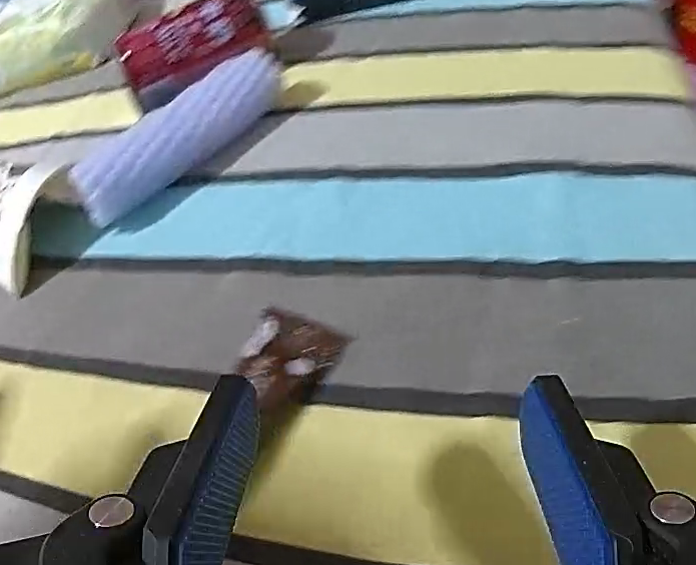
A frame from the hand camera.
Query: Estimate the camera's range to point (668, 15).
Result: 810 mm
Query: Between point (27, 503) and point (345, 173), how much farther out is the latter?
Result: 75 mm
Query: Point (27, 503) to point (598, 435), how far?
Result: 174 mm
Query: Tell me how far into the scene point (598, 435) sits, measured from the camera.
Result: 148 mm
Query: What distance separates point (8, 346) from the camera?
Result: 225 mm
